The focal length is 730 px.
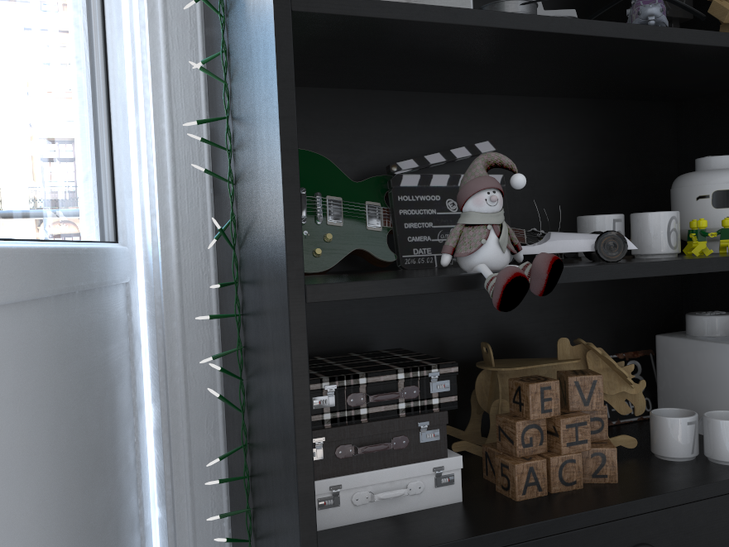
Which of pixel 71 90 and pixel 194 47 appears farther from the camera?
pixel 194 47

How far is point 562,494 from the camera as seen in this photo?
0.98 meters

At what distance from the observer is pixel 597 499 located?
3.12ft

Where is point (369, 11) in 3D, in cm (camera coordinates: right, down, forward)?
(1, -28, 79)

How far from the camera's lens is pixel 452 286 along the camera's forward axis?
83 centimetres

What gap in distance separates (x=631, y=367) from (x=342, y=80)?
634mm

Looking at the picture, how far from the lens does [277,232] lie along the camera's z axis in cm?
77

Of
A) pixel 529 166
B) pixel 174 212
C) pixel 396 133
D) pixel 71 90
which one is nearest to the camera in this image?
pixel 71 90

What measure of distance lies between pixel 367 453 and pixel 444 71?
54 centimetres

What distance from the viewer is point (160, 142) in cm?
106

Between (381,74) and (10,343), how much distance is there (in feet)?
2.01

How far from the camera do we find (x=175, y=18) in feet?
3.47

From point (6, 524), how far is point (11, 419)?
10cm

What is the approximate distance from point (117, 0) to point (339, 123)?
1.31 ft

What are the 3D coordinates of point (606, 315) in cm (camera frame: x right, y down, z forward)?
(44, 8, 134)

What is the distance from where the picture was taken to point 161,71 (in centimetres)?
105

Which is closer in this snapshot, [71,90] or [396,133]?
[71,90]

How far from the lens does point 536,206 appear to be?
1.28m

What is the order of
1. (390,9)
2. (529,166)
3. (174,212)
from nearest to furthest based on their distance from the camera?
(390,9), (174,212), (529,166)

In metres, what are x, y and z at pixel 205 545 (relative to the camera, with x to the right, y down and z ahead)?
(-0.24, 0.40, 1.09)

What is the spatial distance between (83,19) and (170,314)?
0.43 metres

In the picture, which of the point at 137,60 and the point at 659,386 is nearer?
the point at 137,60

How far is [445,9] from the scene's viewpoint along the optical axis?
822 mm
